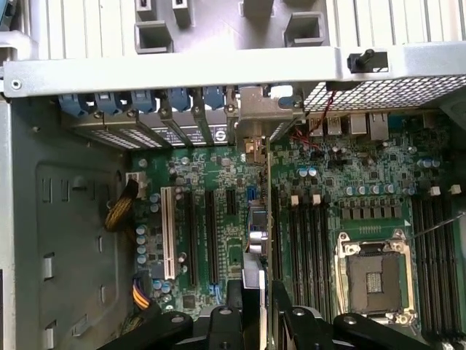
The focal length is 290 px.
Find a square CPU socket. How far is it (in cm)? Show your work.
Position in the image: (374, 291)
Endpoints: (373, 253), (375, 313)
Size in the image = √((375 − 373)² + (313 − 253)²) = 60 px
Actual size ≈ 5.8 cm
Distance = focal length × actual size ÷ size in the image = 290 × 5.8 ÷ 60 = 28.0 cm
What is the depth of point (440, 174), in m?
0.286
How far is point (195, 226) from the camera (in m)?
0.281
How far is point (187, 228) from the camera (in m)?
0.281
